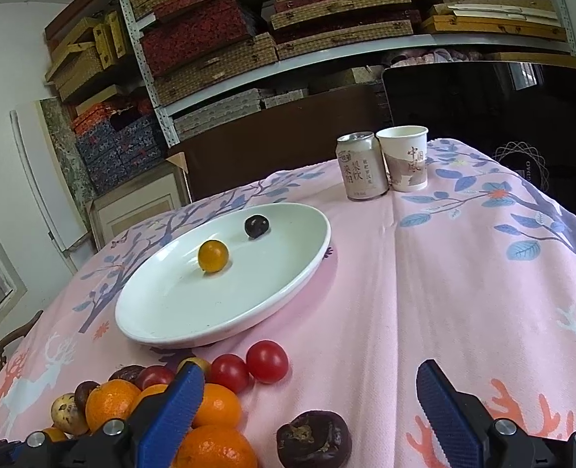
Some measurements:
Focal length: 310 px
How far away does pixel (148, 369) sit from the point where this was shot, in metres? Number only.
0.195
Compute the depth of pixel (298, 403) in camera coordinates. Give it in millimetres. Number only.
175
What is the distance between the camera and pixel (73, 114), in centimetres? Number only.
133.8
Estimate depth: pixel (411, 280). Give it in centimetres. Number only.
24.2
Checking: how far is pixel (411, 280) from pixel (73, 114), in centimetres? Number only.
188.0
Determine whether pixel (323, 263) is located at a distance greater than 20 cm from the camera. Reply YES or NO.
YES
